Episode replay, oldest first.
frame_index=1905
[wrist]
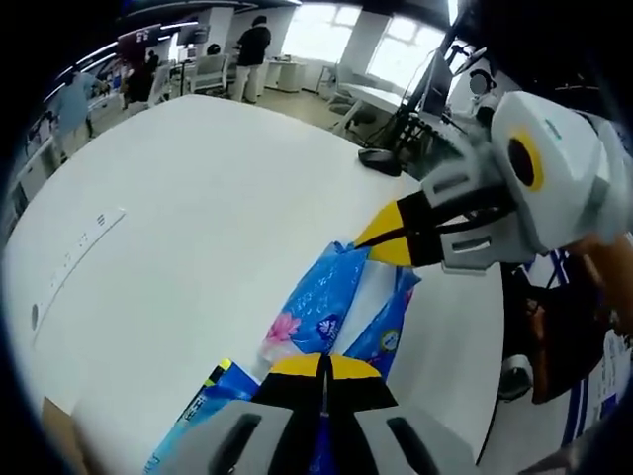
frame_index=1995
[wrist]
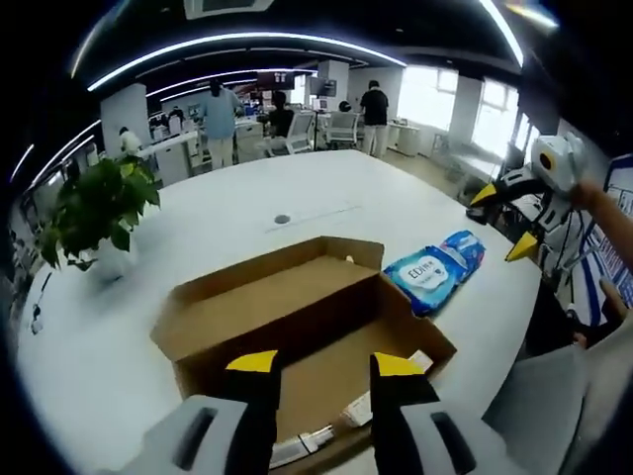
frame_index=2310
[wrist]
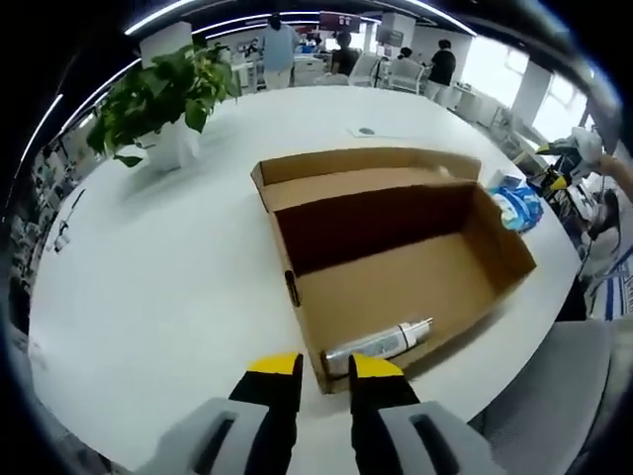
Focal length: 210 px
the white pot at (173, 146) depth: 12.6 inches.
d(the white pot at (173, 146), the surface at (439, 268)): 22.2 inches.
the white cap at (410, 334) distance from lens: 7.3 inches.
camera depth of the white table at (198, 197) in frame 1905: 8.8 inches.
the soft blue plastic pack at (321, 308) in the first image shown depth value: 5.5 inches.
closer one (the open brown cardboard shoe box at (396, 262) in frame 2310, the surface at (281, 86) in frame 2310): The open brown cardboard shoe box at (396, 262) in frame 2310.
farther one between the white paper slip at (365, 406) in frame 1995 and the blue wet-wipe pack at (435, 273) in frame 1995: The blue wet-wipe pack.
